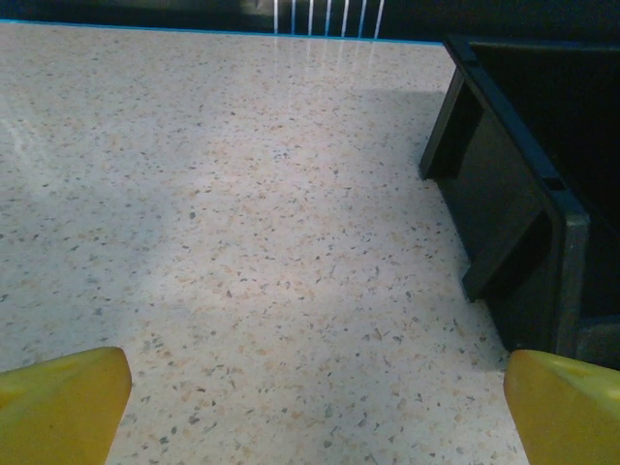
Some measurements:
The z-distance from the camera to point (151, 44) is 35.0 centimetres.
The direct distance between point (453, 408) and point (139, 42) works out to 38.8 centimetres.
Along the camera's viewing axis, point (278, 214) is 22.1 centimetres out.
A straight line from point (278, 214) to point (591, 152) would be 20.8 centimetres long.
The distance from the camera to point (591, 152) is 24.4 centimetres.
